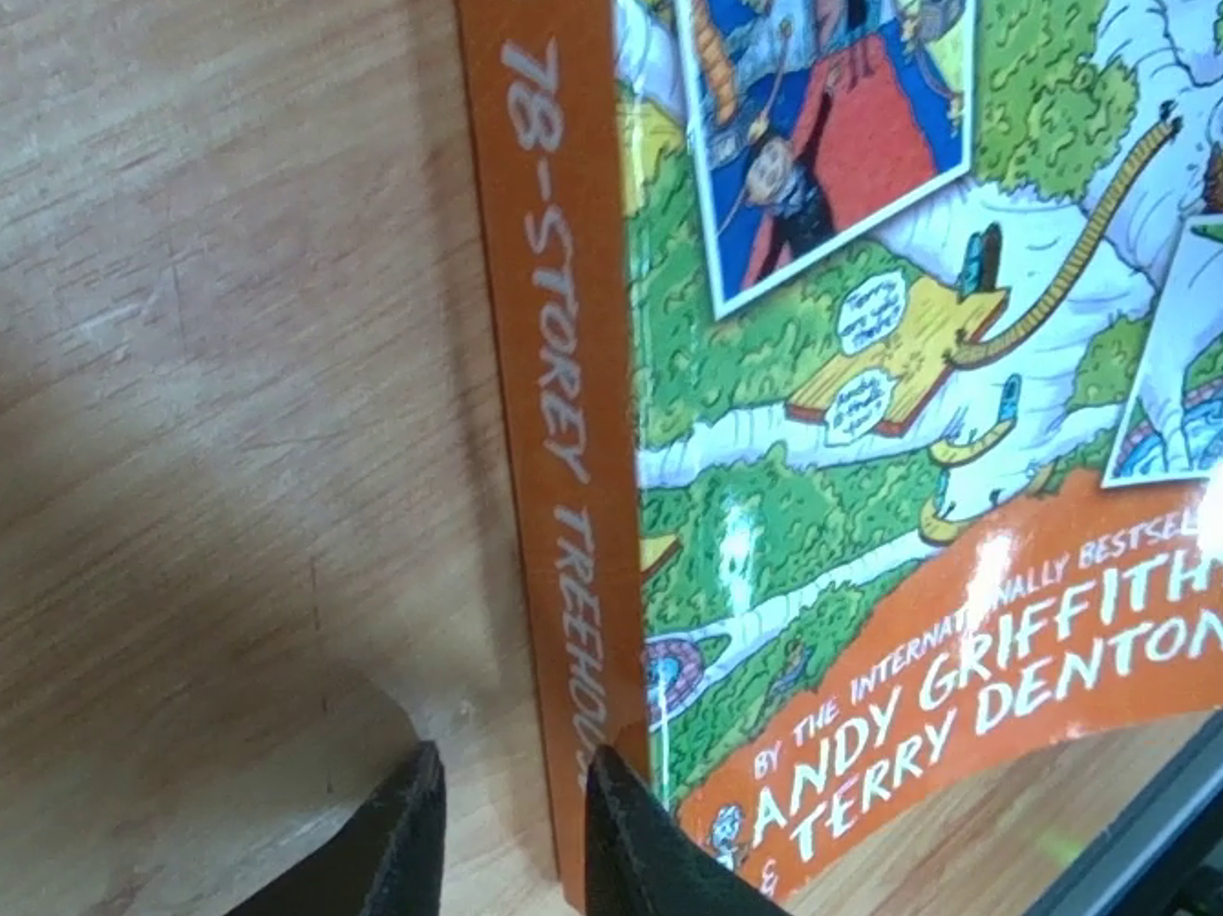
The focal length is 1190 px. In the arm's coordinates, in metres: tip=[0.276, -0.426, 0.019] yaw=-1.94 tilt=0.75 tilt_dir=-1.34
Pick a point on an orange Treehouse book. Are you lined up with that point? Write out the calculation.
Orange Treehouse book: at (977, 222)
Spot straight below the gripper: (475, 743)
Error right in the picture ≈ 0.048 m
Error up in the picture ≈ 0.065 m
Picture right, in the arm's axes = (cos(yaw), sin(yaw)) = (cos(-1.94), sin(-1.94)) = (-0.361, -0.933)
Picture up, in the arm's axes = (-sin(yaw), cos(yaw)) = (0.933, -0.361)
Move = error right × picture right + error up × picture up = 0.048 × (-0.361, -0.933) + 0.065 × (0.933, -0.361) = (0.043, -0.068) m
Target = tip + move = (0.276, -0.426) + (0.043, -0.068) = (0.319, -0.494) m
Distance to move = √(0.043² + (-0.068)²) = 0.080 m
Lined up (within 0.02 m)? 0.080 ≥ 0.02, so no
